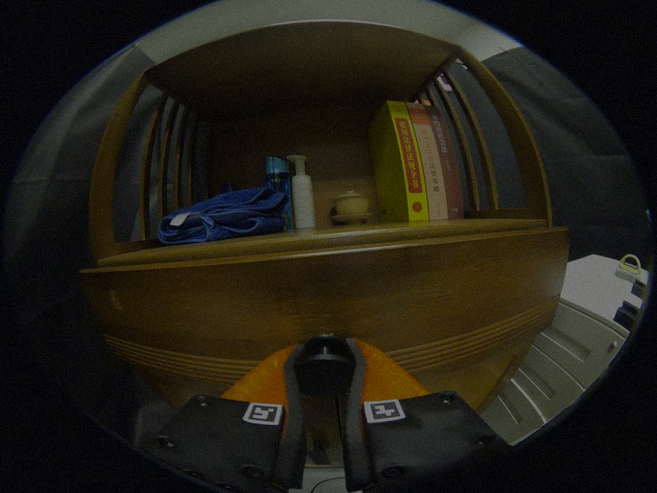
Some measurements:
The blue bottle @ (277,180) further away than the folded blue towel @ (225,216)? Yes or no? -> Yes.
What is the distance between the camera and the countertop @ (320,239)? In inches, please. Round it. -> 6 inches.
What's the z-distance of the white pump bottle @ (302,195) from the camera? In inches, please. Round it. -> 19 inches.
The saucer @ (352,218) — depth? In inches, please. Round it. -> 18 inches.
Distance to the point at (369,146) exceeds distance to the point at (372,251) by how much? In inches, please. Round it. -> 14 inches.
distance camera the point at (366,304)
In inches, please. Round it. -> 6 inches.
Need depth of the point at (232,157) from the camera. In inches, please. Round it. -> 20 inches.
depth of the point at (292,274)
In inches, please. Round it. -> 6 inches.
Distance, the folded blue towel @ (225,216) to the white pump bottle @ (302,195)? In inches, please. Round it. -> 10 inches.
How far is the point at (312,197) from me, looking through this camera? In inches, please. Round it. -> 20 inches.
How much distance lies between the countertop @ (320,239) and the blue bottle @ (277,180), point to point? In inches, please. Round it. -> 14 inches.
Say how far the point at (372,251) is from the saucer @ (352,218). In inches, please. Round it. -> 12 inches.
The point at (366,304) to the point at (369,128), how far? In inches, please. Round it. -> 20 inches.
